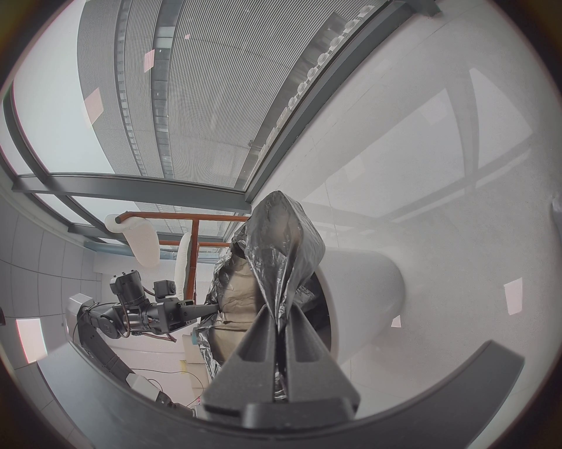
Q1. From the camera, how far is the spot at pixel x=363, y=122? Roughly is fine.
A1. 33 centimeters

Q2. From where this photo was taken, how far away is the spot at pixel x=193, y=239? Roughly is fine.
A2. 59 centimeters

Q3. Range to the spot at pixel x=190, y=344? Roughly is fine.
A3. 209 centimeters

Q4. How far into the scene is the spot at pixel x=415, y=165, counting from the camera? Roughly is fine.
A4. 22 centimeters

Q5. Work out how far the spot at pixel x=402, y=270 is from the camera's viewpoint. Roughly is fine.
A5. 24 centimeters

